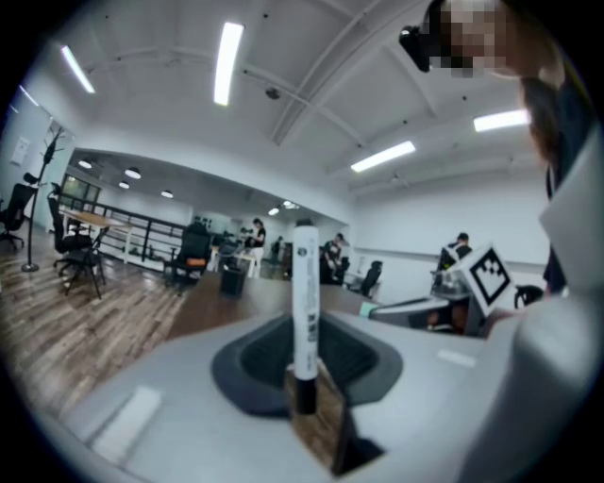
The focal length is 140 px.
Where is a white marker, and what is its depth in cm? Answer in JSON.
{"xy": [305, 297], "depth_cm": 9.8}
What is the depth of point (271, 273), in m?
4.822
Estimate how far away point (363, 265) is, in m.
3.678
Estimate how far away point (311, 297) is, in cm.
9.8
